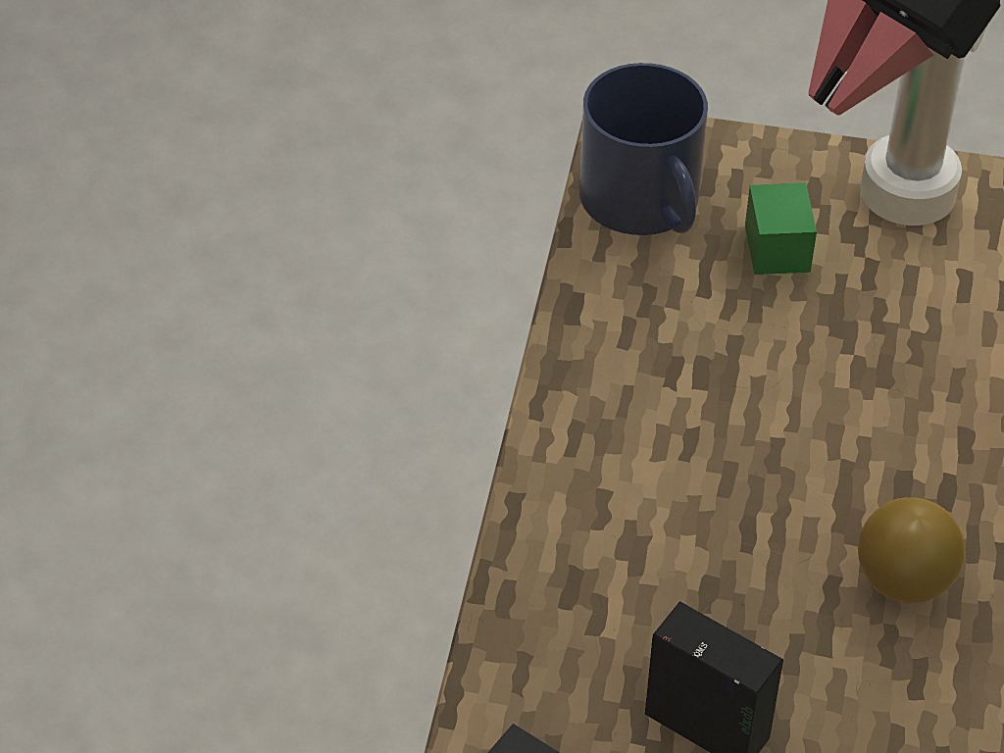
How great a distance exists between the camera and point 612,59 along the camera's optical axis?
2.949 meters

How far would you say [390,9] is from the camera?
3.011 m

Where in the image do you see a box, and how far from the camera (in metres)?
[712, 683], 1.346 metres

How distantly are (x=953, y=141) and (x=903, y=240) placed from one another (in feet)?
3.971

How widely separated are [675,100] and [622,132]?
2.09 inches

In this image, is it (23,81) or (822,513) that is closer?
(822,513)

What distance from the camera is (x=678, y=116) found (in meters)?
1.702

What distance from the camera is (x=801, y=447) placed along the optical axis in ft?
5.107

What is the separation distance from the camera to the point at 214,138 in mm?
2845

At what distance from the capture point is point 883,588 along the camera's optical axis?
4.738 ft

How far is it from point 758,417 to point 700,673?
277 mm

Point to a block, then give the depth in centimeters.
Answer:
(780,228), 163.6 centimeters

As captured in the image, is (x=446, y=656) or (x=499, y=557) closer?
(x=499, y=557)

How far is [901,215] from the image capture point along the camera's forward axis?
1.686 metres

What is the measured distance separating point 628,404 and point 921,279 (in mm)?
246

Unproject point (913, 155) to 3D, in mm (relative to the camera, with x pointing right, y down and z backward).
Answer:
(296, -159, -1661)

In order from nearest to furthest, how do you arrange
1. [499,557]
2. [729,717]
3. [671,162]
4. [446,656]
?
[729,717]
[499,557]
[671,162]
[446,656]

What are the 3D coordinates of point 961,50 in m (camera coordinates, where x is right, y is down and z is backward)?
(0.253, -0.180, -1.272)

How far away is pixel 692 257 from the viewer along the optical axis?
5.492ft
